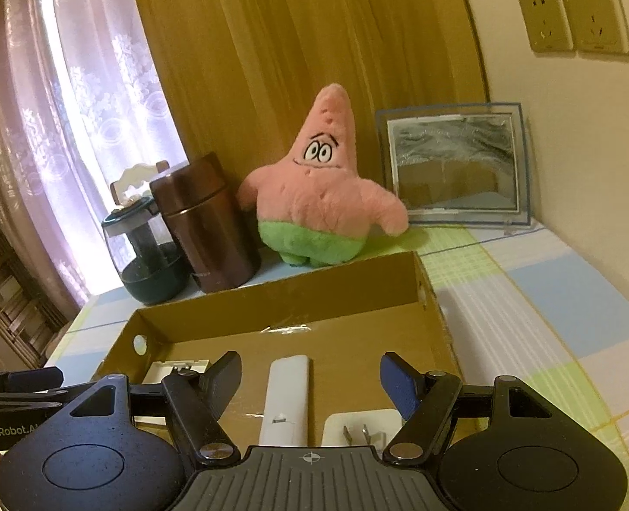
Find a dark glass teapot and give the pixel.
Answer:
(152,257)

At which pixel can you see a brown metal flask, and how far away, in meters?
[206,223], 0.428 meters

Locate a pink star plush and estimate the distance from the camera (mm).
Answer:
(320,184), 389 mm

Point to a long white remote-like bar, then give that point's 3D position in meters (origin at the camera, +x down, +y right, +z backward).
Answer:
(288,401), at (0.125, -0.022, -0.258)

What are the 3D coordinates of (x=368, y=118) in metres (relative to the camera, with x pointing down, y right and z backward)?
(-0.212, 0.082, -0.461)

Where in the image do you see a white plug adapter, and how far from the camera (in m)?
[361,429], 0.193 m

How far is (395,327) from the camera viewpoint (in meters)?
0.313

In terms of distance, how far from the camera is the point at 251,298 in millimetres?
342

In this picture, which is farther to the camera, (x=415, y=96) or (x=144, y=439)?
(x=415, y=96)

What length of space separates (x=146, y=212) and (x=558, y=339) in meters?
0.540

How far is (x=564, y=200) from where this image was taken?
331 millimetres

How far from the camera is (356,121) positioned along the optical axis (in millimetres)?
463

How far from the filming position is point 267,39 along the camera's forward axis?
1.307ft

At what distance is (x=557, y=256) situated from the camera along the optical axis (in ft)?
1.060

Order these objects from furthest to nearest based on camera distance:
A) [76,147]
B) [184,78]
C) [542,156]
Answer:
[76,147] > [184,78] > [542,156]

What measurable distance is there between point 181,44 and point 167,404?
511 millimetres

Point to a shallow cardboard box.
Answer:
(269, 301)

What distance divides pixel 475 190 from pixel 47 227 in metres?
1.939

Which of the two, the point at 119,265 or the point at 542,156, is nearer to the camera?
the point at 542,156

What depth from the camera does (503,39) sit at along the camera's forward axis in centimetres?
33.1

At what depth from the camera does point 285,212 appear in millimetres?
400

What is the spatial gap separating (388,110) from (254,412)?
437 millimetres

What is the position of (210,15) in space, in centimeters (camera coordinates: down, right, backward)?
(-36.7, -15.4, -37.0)
